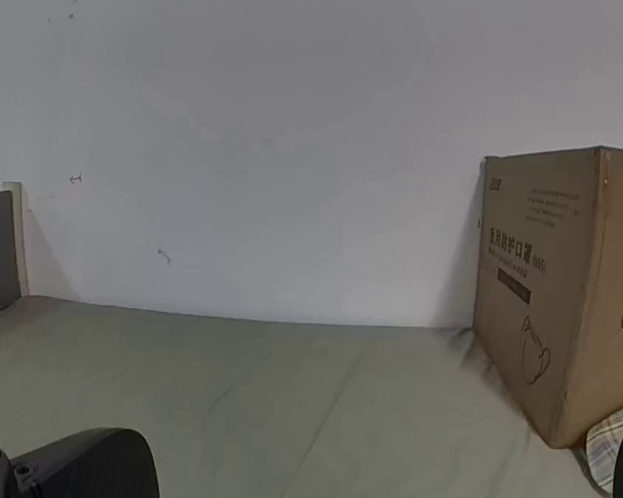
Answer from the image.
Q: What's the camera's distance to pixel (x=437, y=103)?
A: approximately 41.8 inches
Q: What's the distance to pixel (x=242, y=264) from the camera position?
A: approximately 47.8 inches
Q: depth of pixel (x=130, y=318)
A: approximately 45.7 inches
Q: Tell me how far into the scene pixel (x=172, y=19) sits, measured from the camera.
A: approximately 43.7 inches
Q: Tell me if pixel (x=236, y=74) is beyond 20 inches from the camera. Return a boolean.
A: true
